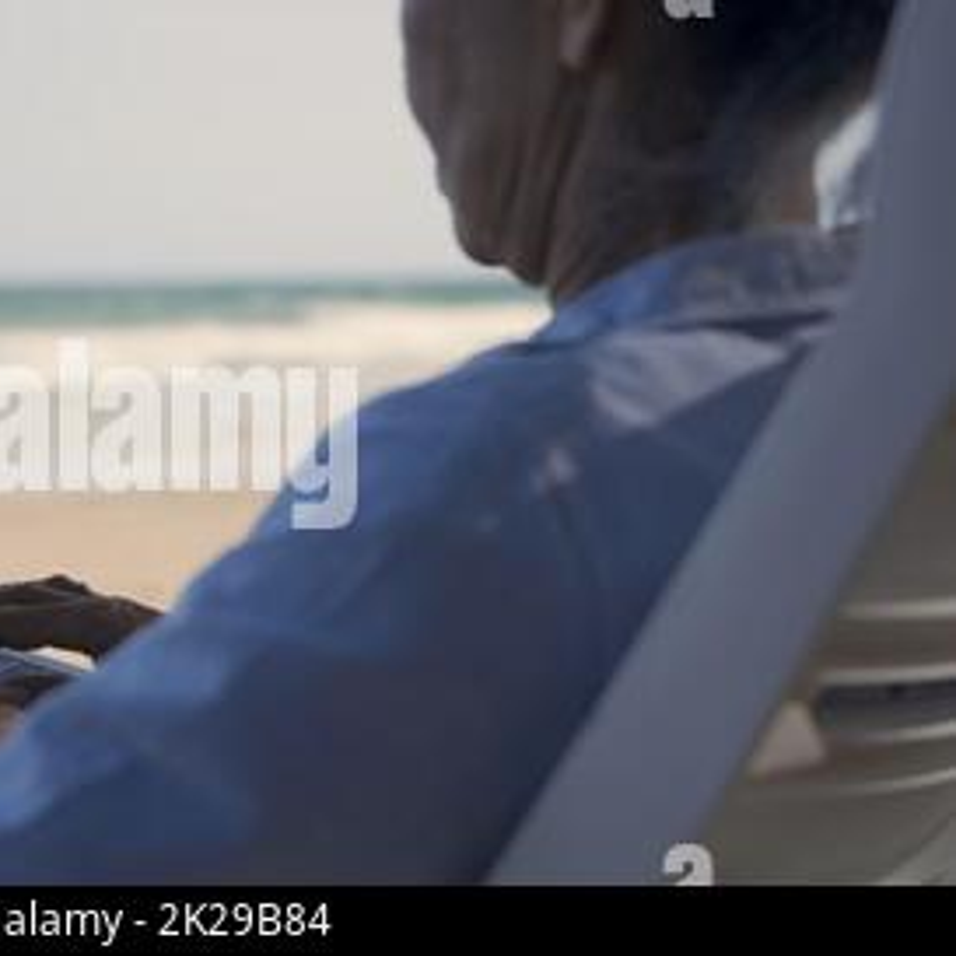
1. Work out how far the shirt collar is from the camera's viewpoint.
about 1.5 metres
